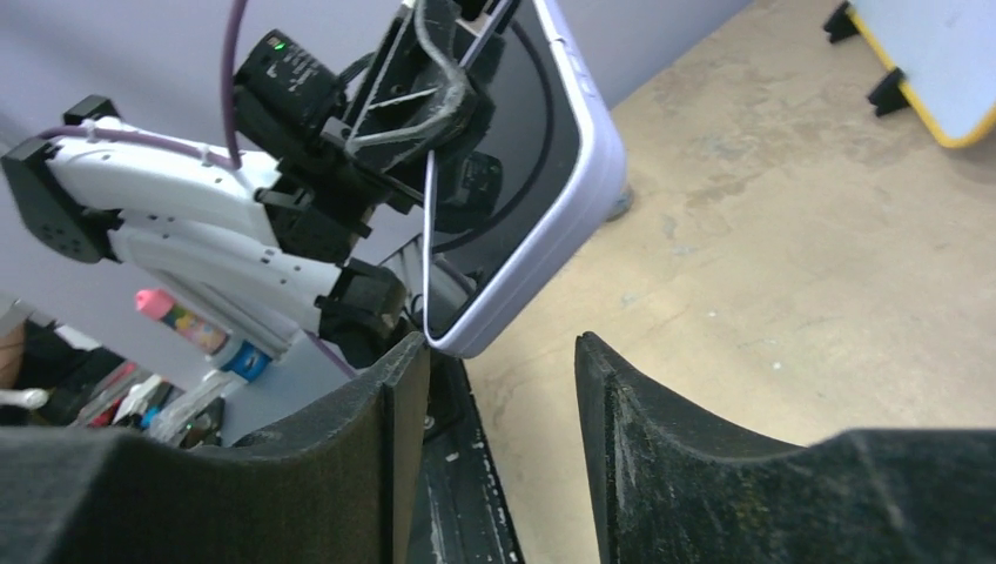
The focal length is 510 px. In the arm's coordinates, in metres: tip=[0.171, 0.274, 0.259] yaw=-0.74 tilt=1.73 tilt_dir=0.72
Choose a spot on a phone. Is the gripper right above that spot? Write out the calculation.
Phone: at (524, 188)
Where the gripper would land: (501, 342)
Offset right in the image ≈ 0.031 m
Offset up in the image ≈ 0.005 m
Image right, in the arm's axes = (cos(yaw), sin(yaw)) = (cos(-0.74), sin(-0.74)) = (0.738, -0.674)
Image up, in the arm's axes = (-sin(yaw), cos(yaw)) = (0.674, 0.738)
Move = offset right × image right + offset up × image up = 0.031 × (0.738, -0.674) + 0.005 × (0.674, 0.738) = (0.026, -0.017) m
Goal = tip + move = (0.171, 0.274) + (0.026, -0.017) = (0.197, 0.257) m
Distance to move = √(0.026² + (-0.017)²) = 0.031 m
Lined up (within 0.02 m)? 0.031 ≥ 0.02, so no
